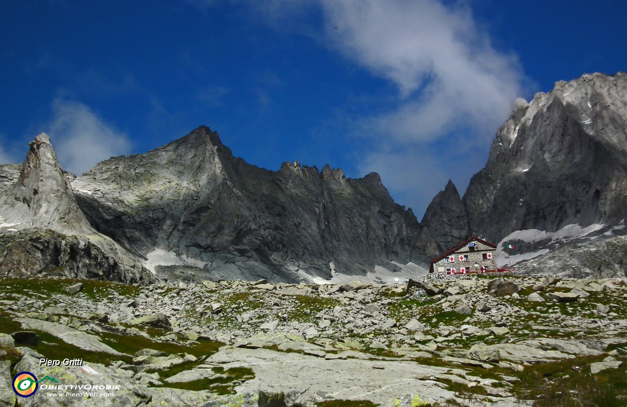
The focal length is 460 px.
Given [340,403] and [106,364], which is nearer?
[340,403]

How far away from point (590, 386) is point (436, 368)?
9.84 m

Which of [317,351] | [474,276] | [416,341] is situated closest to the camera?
[317,351]

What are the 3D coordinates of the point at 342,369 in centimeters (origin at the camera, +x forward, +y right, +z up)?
(2709, 171, -974)

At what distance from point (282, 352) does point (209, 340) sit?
12.1 m

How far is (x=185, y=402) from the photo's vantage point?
19266 millimetres

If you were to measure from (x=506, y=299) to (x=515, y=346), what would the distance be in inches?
760

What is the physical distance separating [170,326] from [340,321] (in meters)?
18.4

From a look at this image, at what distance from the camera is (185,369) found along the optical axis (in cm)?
2630

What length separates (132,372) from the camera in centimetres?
2409

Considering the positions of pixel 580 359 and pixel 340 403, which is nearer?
pixel 340 403

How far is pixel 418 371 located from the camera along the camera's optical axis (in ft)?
88.6

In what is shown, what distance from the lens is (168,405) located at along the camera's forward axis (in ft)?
59.9

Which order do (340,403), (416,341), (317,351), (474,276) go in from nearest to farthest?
(340,403), (317,351), (416,341), (474,276)

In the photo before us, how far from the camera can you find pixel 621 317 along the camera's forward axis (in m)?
44.3

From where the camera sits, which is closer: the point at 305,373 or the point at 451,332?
the point at 305,373

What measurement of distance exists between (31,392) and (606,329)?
43874 millimetres

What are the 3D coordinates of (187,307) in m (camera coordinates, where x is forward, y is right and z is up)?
(60.25, -16.49, -13.64)

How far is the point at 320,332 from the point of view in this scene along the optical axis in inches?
1827

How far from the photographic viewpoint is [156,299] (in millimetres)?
66500

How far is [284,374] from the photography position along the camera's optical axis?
84.4ft

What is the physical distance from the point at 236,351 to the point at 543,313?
107 feet

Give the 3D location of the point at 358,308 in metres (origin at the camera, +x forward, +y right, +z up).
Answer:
(55.91, 5.44, -12.78)
